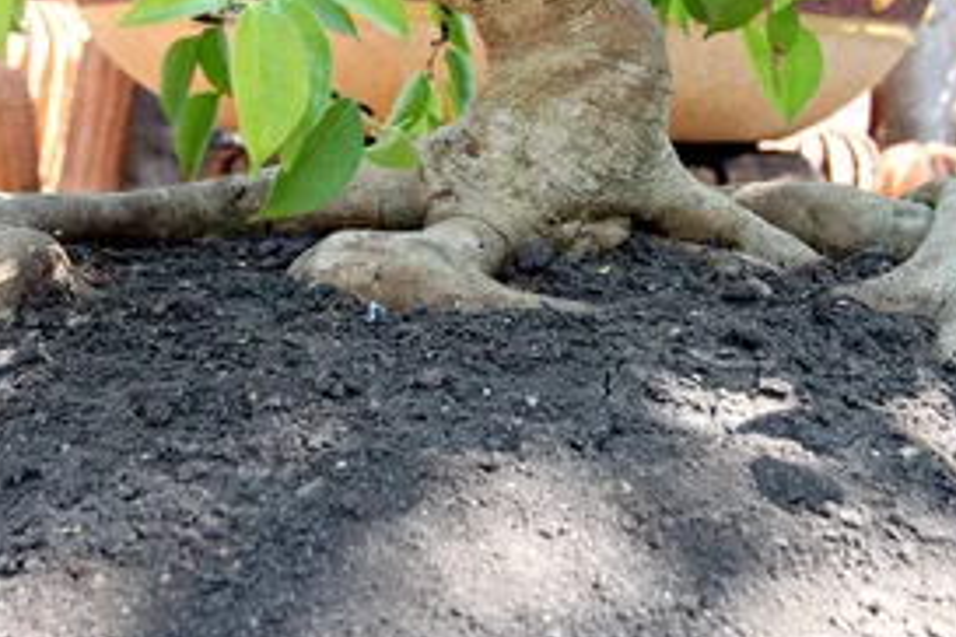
Query: I want to know how far the terracotta pot at <695, 57> is from the camera.
Result: Approximately 136.2 cm.
Query: I want to know how far the exposed root at <929, 267> is from the camera.
Result: Approximately 74.7 cm.
Query: I want to know how far point <439, 523> is from the camera.
Result: Approximately 51.9 cm.
Query: I want to know how far point <499, 141> is from the camera.
Result: Approximately 78.3 cm.
